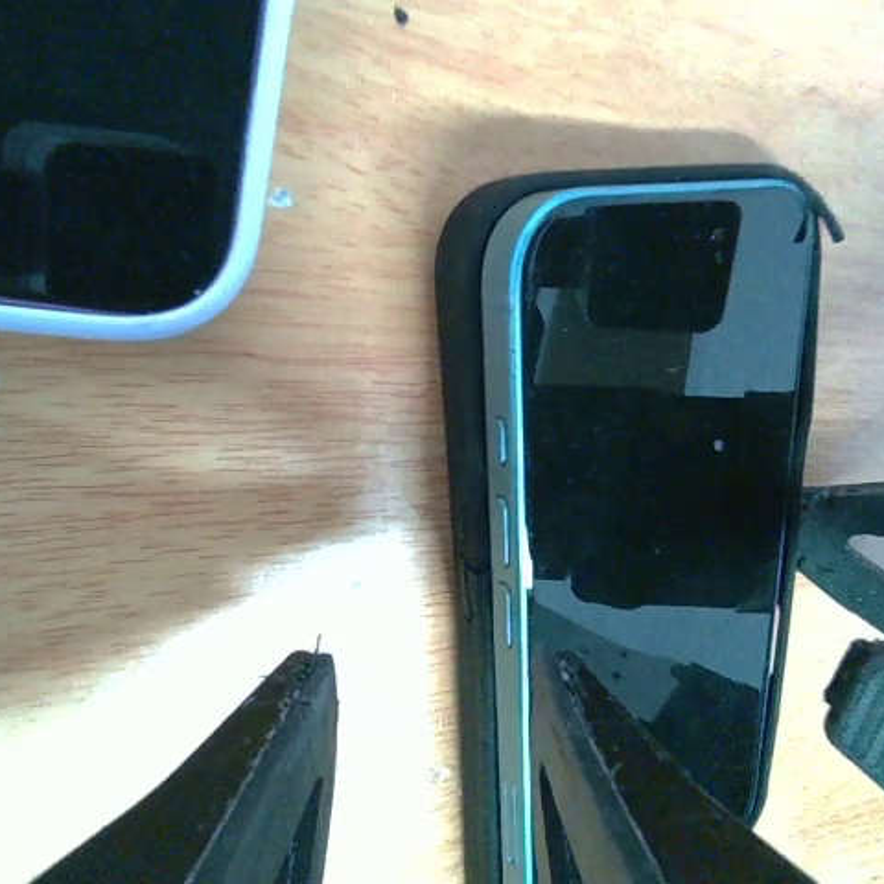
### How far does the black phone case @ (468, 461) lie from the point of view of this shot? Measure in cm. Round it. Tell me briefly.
Looks like 11 cm.

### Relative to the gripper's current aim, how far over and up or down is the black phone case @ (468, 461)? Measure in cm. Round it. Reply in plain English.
1 cm to the right and 2 cm up in the gripper's own frame.

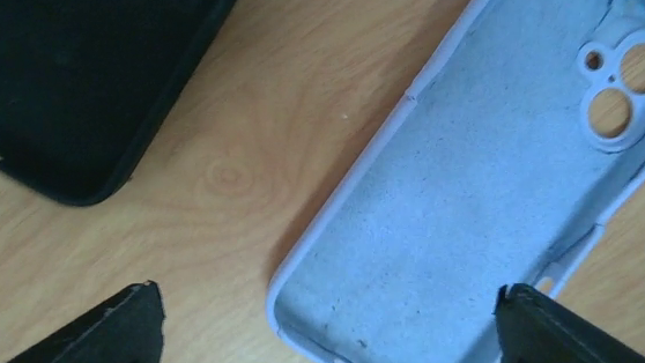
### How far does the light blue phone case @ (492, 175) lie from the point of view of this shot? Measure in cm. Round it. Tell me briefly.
Looks like 15 cm.

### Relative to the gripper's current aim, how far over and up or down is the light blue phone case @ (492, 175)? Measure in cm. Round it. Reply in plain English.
5 cm to the right and 0 cm up in the gripper's own frame.

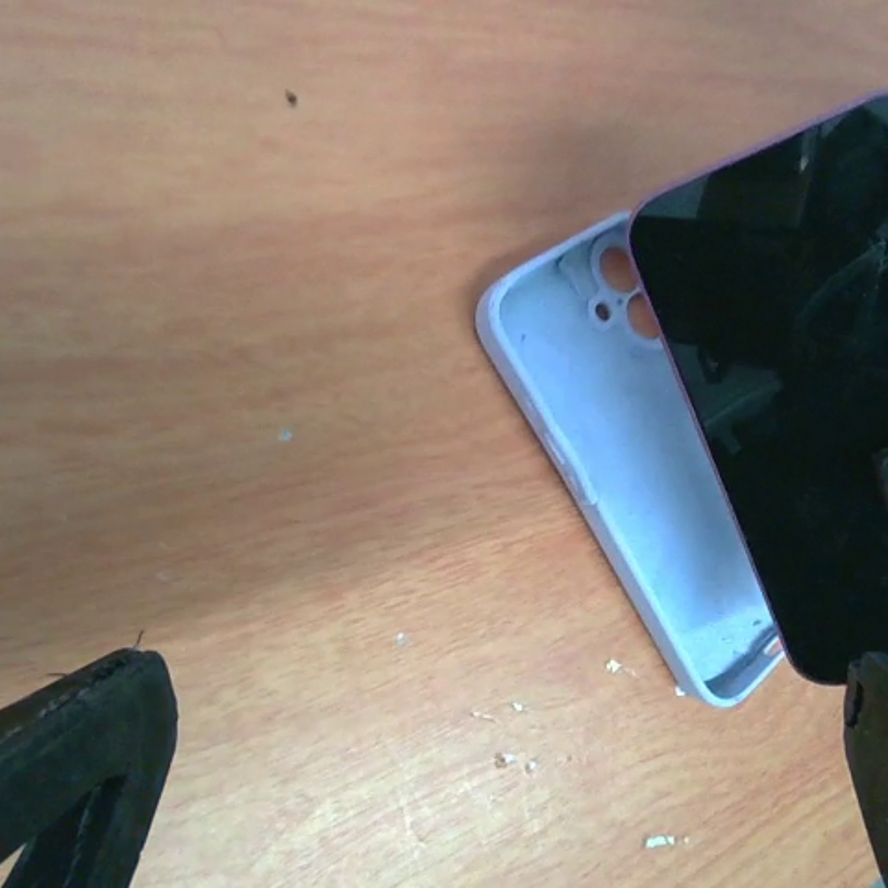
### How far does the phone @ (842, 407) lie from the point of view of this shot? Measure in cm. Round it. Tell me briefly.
Looks like 17 cm.

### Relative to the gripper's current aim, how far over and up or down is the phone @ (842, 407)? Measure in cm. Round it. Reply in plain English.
8 cm to the right and 0 cm up in the gripper's own frame.

